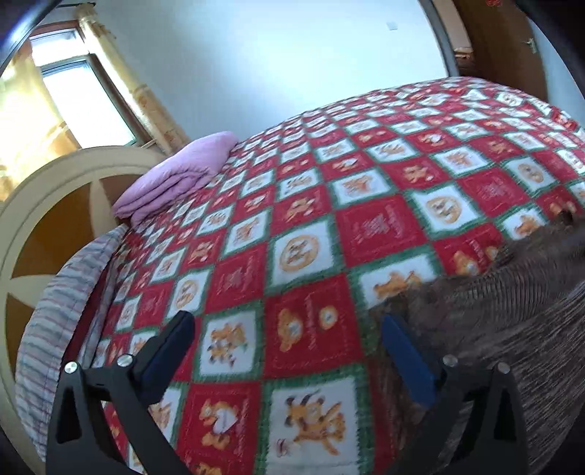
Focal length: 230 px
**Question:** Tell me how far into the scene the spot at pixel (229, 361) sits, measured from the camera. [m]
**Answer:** 0.212 m.

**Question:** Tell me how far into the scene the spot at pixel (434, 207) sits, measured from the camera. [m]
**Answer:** 0.230 m.

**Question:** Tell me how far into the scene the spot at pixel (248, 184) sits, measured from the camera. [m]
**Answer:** 0.523 m.

